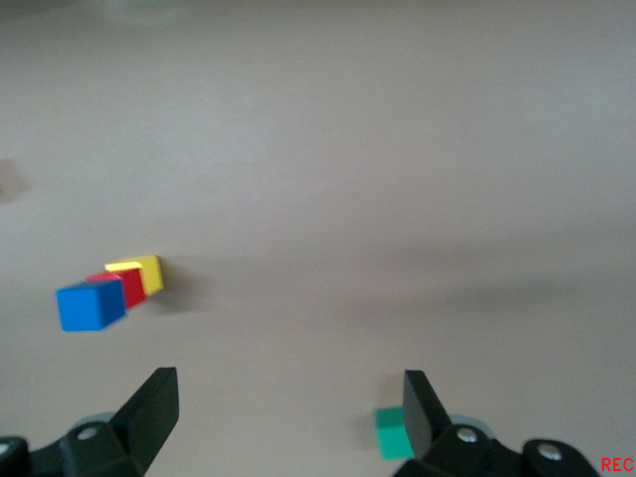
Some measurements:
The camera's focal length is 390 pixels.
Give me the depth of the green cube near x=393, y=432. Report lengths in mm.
Approximately 521 mm.

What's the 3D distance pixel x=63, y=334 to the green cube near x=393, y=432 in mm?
~529 mm

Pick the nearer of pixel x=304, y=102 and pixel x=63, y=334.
Pixel x=304, y=102 sits closer.

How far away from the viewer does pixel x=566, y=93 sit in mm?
The camera is 491 mm from pixel x=566, y=93.

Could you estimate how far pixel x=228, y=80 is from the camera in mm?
Around 525 mm.

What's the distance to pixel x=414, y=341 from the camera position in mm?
That's 559 mm.

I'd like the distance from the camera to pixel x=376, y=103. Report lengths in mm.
Looks like 513 mm.

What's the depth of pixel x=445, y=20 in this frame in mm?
Roughly 490 mm from the viewpoint.

